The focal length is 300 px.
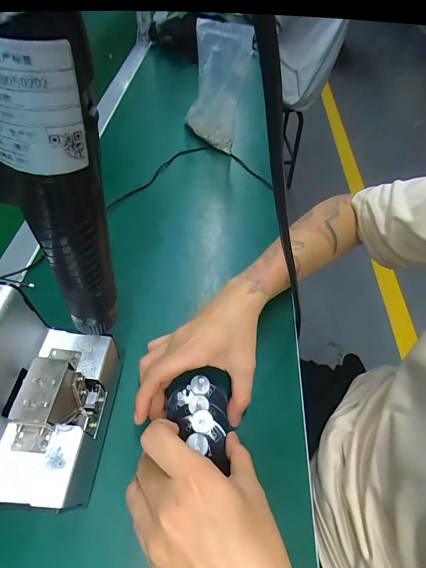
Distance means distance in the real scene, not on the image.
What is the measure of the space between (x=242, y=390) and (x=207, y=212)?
13.36 inches

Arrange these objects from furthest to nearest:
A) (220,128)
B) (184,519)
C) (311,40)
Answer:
(311,40), (220,128), (184,519)

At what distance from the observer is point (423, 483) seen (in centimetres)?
23.3

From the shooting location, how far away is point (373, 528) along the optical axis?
29.4 centimetres

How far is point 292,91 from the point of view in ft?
4.079

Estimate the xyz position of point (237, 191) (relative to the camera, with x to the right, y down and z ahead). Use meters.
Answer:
(0.046, -0.171, 0.549)

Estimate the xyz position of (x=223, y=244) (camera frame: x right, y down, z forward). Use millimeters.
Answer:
(19, -73, 546)

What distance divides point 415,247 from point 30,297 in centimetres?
38.8

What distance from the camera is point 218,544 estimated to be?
0.562 ft

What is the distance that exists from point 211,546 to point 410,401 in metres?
0.231

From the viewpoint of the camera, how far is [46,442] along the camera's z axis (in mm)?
207

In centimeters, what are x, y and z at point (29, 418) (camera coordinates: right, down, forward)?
(-12.1, 8.9, 19.6)

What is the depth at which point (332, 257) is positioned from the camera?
0.394m

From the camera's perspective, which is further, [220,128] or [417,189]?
[220,128]

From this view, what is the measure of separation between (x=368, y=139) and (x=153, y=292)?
4.563 feet

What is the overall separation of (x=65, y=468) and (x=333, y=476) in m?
0.296

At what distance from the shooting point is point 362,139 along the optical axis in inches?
54.16

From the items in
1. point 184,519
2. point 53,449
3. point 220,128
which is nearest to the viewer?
point 184,519

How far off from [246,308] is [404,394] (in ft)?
0.596

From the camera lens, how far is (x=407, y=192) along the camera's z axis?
33.0cm

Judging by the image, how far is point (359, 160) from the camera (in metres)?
1.422

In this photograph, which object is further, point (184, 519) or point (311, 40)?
point (311, 40)

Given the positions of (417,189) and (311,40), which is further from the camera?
(311,40)
